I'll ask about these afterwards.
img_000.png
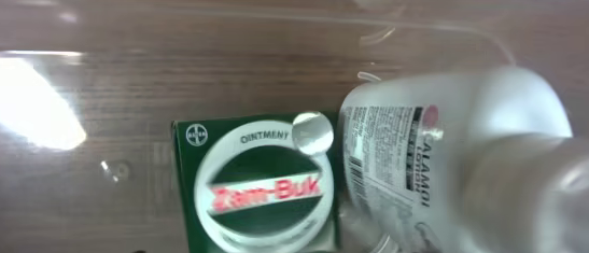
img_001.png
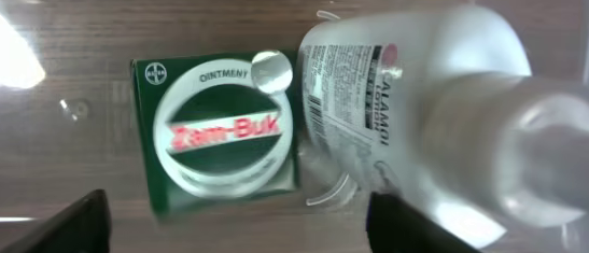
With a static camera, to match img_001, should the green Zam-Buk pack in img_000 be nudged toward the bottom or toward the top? toward the top
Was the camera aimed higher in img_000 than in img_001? yes
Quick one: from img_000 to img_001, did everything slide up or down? up
